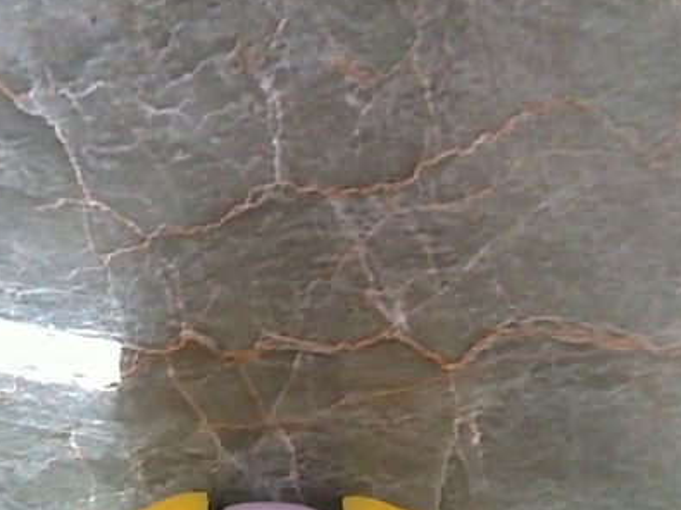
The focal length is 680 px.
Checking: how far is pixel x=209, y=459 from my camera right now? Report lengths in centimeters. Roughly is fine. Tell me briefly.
Close to 9 cm.
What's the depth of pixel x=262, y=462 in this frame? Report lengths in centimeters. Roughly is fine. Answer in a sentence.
That's 9 cm.
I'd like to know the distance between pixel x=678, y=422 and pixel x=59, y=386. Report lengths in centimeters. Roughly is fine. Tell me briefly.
Looks like 8 cm.
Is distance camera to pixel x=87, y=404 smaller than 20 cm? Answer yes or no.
Yes.
